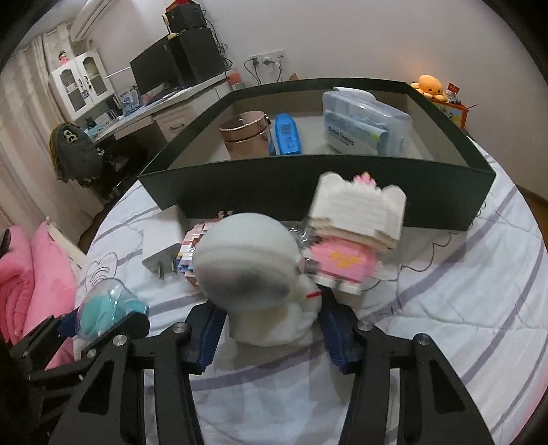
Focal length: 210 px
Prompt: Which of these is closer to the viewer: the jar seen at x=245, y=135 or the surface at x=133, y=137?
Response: the jar seen at x=245, y=135

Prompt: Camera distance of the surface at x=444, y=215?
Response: 10.8 centimetres

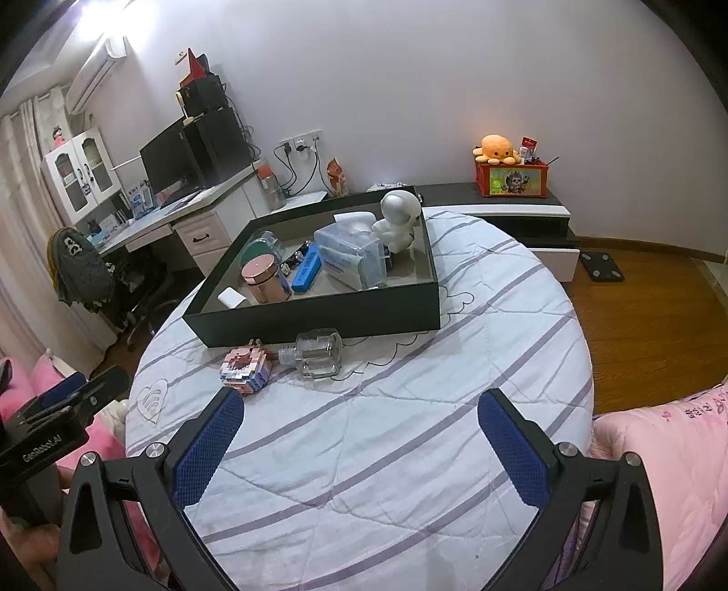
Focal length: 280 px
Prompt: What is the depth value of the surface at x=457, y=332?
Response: 24.2 centimetres

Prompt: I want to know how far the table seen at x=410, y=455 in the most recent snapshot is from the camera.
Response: 17.4 centimetres

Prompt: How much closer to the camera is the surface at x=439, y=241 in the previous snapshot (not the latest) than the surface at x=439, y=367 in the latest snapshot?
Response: 10.9 centimetres

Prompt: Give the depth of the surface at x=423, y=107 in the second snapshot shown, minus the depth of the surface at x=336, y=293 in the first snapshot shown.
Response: 91.4 centimetres

